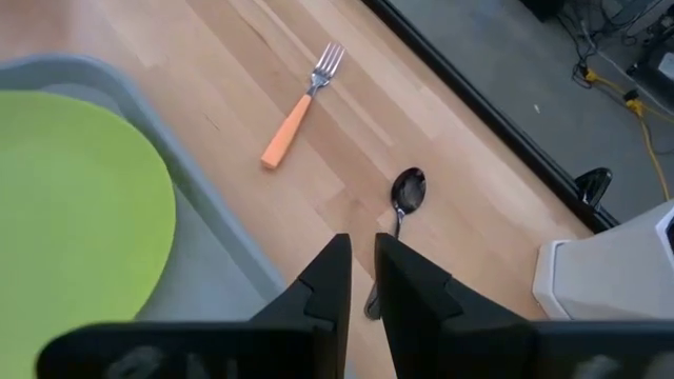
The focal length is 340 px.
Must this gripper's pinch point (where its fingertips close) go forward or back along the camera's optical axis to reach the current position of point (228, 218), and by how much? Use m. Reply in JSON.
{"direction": "forward", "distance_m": 0.198}

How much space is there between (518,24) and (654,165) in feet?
3.971

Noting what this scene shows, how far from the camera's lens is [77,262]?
26.9 centimetres

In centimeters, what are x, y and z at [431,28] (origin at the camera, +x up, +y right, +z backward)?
(95.4, 56.4, -202.7)

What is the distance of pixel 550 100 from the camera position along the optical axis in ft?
6.687

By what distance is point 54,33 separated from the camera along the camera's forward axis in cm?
36.1

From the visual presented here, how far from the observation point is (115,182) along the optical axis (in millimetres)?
288

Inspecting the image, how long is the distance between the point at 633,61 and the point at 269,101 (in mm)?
2959

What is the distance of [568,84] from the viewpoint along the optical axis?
2154 millimetres

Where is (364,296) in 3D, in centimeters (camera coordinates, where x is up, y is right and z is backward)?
(-10.3, 2.8, -33.2)

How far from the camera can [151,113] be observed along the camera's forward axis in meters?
0.326

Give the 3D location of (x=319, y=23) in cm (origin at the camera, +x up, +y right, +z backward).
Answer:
(23.3, -2.3, -47.9)

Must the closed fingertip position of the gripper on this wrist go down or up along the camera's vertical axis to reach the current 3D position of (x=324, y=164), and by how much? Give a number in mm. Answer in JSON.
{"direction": "up", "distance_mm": 46}

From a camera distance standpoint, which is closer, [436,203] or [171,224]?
[171,224]

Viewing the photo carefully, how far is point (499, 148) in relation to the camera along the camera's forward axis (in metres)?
0.473

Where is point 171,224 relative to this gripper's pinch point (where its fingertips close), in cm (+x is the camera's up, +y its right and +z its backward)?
(-1.0, -14.5, -17.1)

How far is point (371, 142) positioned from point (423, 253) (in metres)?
0.143

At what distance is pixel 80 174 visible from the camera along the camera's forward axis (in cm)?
28.7

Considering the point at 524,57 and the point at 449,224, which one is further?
the point at 524,57

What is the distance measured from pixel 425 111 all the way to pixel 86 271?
16.16 inches

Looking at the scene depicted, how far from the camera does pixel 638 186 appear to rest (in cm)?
192.0

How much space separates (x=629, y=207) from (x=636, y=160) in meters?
0.386

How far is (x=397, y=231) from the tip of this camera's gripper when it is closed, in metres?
0.271

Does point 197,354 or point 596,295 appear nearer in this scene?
point 197,354

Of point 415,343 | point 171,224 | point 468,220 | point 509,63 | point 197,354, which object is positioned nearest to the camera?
point 197,354

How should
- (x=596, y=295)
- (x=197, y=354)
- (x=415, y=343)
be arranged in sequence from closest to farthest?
(x=197, y=354) → (x=415, y=343) → (x=596, y=295)

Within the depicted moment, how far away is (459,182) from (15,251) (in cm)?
43.7
